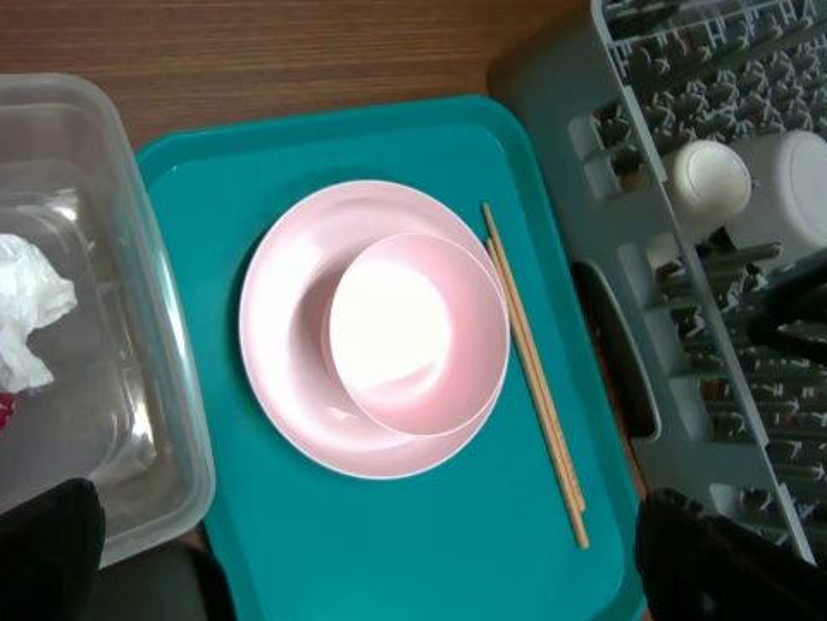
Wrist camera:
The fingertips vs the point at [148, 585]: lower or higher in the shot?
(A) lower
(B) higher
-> B
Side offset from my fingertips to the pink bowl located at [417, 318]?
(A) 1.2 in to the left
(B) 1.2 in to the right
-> B
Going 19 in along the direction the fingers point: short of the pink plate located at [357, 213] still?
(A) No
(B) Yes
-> A
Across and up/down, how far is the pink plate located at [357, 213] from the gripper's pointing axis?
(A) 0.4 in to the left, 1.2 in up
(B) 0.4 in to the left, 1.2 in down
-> B
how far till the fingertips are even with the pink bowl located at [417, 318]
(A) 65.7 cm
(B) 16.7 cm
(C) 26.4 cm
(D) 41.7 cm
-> C
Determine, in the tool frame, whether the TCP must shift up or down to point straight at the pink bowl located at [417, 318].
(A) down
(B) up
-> A
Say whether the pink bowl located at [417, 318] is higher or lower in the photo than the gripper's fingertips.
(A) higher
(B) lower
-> A
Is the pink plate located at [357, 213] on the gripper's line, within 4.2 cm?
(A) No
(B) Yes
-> B
